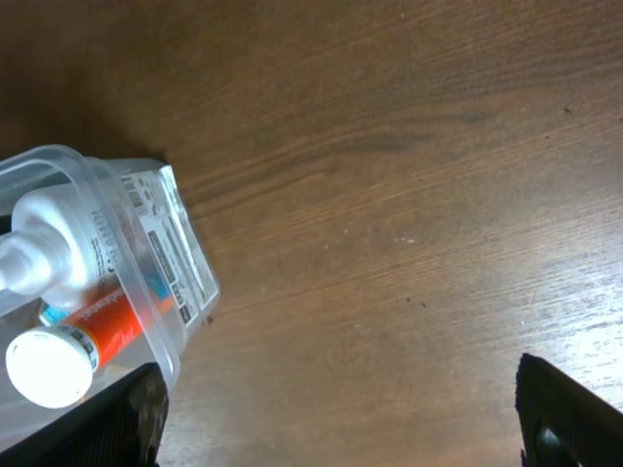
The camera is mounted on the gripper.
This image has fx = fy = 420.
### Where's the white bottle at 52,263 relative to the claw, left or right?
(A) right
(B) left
B

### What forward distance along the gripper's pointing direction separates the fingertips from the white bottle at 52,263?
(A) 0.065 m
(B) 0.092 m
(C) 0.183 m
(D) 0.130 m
B

